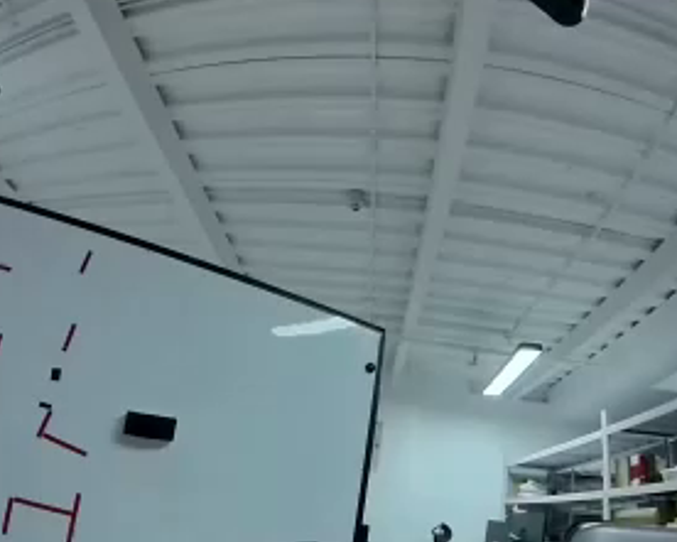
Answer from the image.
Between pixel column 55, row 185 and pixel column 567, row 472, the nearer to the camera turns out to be pixel column 55, row 185.
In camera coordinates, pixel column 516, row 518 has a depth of 2.48 m.
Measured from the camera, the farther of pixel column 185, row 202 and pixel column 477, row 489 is pixel column 477, row 489.
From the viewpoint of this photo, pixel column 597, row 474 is 3.42 m away.
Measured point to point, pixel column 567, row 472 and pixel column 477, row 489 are 1.13 m apart.
